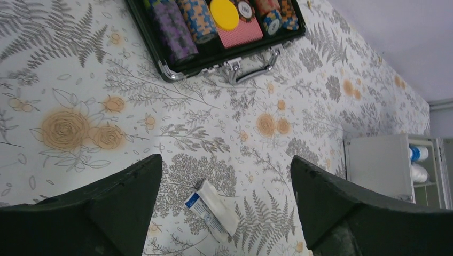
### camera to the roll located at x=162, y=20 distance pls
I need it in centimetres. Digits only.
26.7

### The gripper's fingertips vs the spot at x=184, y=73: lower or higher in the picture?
lower

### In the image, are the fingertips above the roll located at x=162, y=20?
no

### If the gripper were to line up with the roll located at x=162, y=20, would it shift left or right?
left

